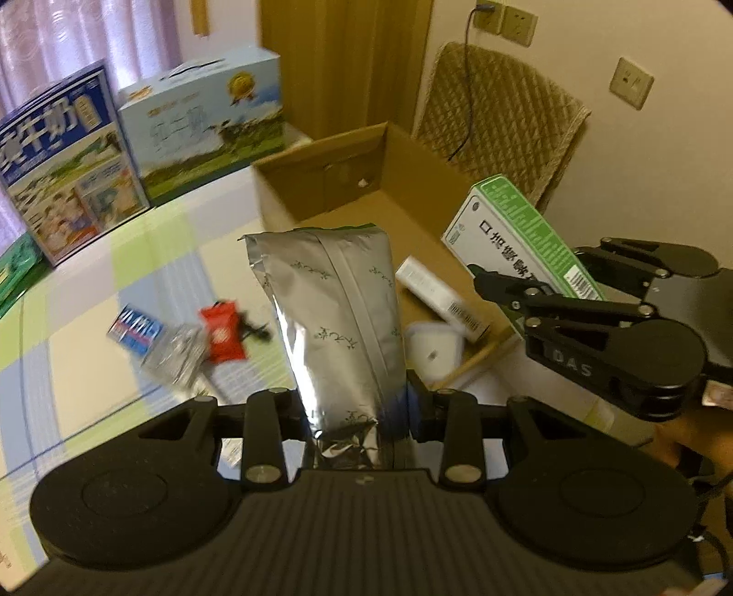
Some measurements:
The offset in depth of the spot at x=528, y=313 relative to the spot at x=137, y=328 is -187 mm.
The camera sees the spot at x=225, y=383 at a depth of 355 mm.
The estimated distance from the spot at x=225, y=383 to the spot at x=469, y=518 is 359 mm.
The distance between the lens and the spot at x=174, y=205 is 511 mm.
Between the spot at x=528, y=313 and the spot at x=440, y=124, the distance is 823 mm.
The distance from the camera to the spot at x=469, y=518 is 48 mm.
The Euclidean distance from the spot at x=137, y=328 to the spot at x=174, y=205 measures 260 mm.
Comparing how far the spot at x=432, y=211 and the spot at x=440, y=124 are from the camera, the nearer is the spot at x=432, y=211.
